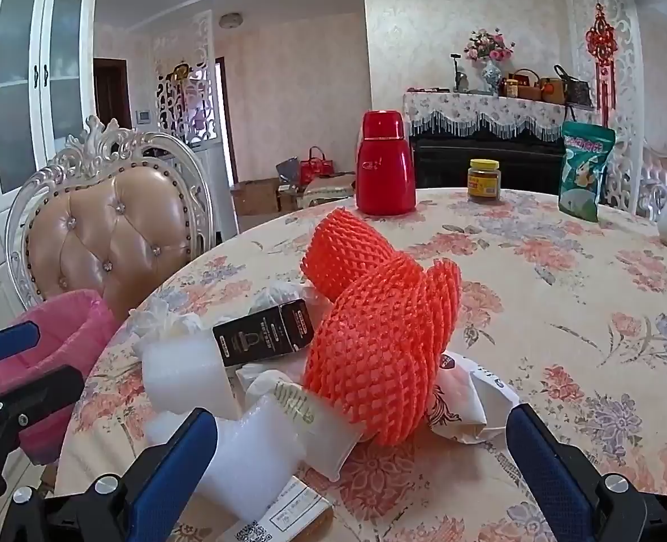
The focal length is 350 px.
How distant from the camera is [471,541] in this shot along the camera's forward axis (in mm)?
141

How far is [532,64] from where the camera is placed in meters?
2.186

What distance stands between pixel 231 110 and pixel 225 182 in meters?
1.232

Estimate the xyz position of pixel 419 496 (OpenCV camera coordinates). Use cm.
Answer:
(5.2, 13.8, 17.7)

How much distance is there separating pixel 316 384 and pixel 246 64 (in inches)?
179.71

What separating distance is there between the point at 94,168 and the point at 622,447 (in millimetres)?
989

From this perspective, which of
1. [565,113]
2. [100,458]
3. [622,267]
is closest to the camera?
[100,458]

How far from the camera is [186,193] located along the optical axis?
2.366ft

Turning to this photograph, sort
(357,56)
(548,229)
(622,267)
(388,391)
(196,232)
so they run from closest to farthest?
(388,391) < (622,267) < (548,229) < (196,232) < (357,56)

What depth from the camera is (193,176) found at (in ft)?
2.370

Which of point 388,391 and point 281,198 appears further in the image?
point 281,198

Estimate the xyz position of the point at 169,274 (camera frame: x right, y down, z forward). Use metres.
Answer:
(-0.370, -0.001, 0.729)

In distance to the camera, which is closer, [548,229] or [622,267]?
[622,267]

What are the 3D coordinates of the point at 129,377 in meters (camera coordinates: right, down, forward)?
(-0.223, 0.107, 0.317)

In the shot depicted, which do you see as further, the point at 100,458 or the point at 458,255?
the point at 458,255

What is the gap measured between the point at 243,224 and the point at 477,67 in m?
2.963

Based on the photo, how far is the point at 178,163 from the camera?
0.714 metres

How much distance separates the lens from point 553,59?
211.9 centimetres

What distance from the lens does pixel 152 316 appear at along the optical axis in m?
0.335

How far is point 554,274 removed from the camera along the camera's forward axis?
44.0 cm

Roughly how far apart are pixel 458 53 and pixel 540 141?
0.969 meters

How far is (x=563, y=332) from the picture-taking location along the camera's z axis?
0.313 m
